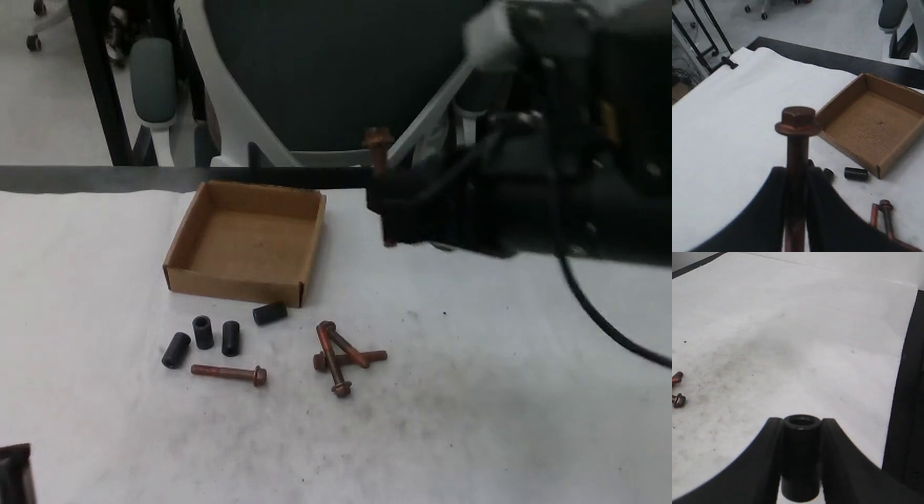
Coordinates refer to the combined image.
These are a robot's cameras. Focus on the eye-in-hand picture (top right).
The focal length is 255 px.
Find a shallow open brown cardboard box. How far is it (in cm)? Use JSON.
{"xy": [902, 149], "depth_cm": 39.4}
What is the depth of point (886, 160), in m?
0.370
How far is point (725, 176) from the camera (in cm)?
49.1
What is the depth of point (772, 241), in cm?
6.3
